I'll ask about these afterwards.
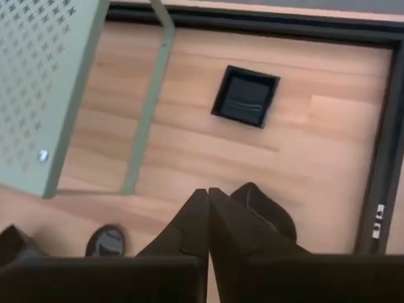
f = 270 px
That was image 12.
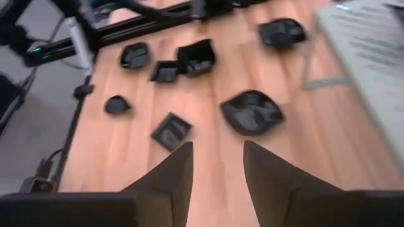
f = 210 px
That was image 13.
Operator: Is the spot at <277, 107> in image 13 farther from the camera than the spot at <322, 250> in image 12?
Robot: yep
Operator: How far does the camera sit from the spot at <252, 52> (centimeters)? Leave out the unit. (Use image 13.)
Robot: 43.9
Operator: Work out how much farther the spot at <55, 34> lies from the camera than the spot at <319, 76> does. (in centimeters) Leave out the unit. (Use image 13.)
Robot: 211.0
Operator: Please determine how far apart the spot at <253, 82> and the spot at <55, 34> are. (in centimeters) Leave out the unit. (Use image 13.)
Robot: 293.9
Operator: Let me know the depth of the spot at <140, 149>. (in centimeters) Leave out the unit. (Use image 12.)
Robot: 34.1
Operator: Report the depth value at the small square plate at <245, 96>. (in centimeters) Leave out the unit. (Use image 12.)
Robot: 32.4
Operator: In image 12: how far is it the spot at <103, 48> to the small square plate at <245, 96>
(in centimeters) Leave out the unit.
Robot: 21.1
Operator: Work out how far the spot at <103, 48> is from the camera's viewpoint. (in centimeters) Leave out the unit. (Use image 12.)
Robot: 37.5
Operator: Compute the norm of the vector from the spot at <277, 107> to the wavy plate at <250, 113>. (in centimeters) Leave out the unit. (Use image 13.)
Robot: 4.4
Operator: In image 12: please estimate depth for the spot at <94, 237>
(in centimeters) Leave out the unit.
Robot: 32.9
